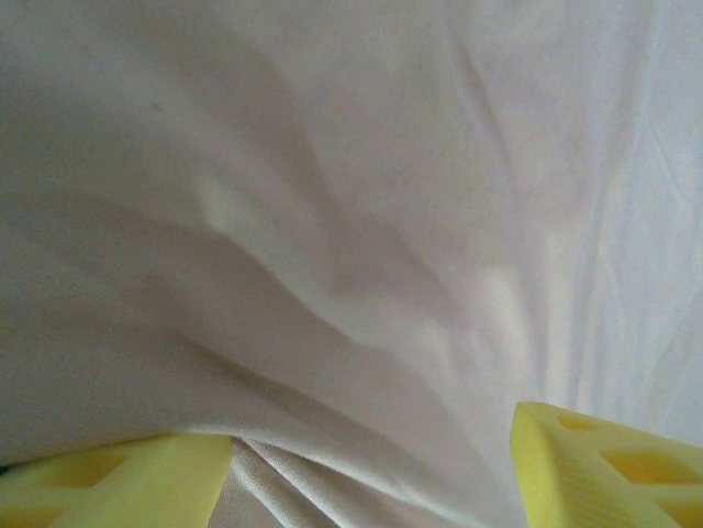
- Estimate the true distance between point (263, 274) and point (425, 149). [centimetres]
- 5.0 centimetres
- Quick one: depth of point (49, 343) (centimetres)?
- 7.3 centimetres
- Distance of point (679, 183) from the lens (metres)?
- 0.179 metres
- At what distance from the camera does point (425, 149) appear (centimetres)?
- 10.5 centimetres
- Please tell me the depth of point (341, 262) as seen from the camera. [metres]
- 0.100 metres
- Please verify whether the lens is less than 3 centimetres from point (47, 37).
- Nope
